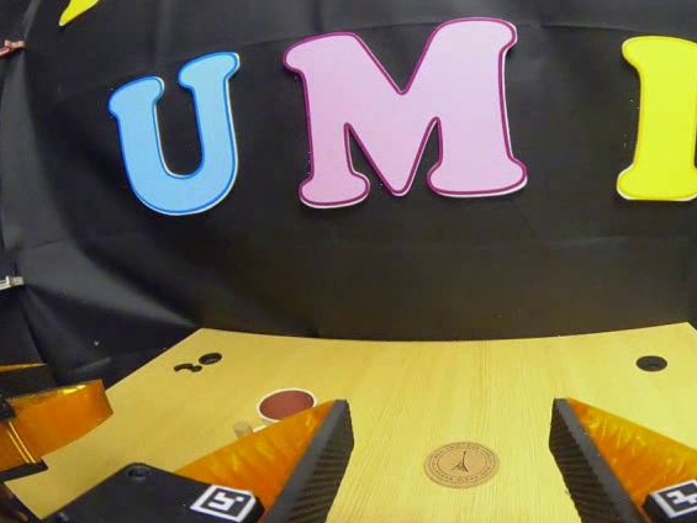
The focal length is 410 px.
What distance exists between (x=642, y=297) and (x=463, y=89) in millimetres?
533

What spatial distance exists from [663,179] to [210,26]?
0.832 metres

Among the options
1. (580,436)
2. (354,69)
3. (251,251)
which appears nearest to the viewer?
(580,436)

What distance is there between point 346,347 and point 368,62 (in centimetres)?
58.5

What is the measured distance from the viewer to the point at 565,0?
411 millimetres

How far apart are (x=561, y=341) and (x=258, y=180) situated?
25.05 inches

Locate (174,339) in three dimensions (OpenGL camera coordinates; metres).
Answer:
(-0.442, -0.223, -0.915)

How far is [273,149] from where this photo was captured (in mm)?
640

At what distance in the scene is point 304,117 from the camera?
0.601 m

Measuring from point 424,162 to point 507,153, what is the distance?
0.423ft

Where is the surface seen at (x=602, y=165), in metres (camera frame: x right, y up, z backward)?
(0.391, 0.167, -0.512)

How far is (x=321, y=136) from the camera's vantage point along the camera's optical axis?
0.602m

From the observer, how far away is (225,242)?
0.763 meters

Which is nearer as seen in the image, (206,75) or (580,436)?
(580,436)

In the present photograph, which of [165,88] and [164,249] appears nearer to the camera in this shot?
[165,88]

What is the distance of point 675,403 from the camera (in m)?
0.374

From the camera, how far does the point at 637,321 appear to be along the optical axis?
2.000 feet

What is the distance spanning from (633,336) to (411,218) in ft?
1.594

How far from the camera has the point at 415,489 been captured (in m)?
0.375

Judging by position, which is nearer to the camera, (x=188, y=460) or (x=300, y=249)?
(x=188, y=460)

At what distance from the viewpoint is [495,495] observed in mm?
336

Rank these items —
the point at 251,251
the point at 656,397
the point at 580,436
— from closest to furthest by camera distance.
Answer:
the point at 580,436 → the point at 656,397 → the point at 251,251

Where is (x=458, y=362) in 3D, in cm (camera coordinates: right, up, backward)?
(18.1, -19.9, -64.7)
